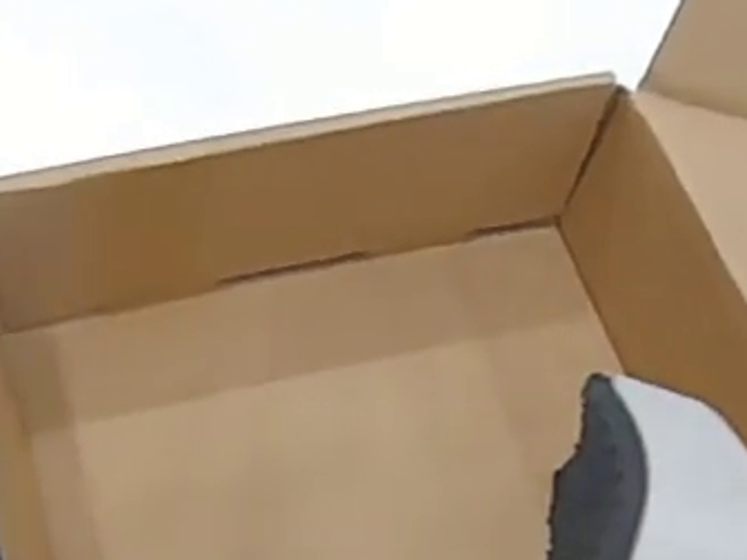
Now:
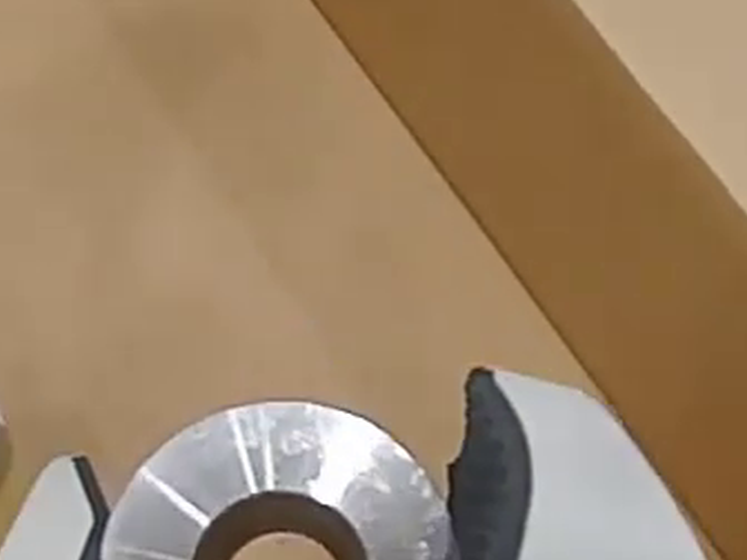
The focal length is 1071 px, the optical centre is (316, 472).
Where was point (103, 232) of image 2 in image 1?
out of view
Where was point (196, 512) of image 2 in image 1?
out of view
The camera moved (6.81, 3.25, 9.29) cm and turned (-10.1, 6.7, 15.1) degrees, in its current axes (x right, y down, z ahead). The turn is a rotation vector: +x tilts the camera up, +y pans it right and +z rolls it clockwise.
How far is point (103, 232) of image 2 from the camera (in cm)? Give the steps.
Match in image 1: out of view, so can't triangulate
Estimated depth ≈ 23.9 cm
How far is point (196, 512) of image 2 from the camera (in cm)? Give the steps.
Match in image 1: out of view, so can't triangulate
Estimated depth ≈ 11.5 cm
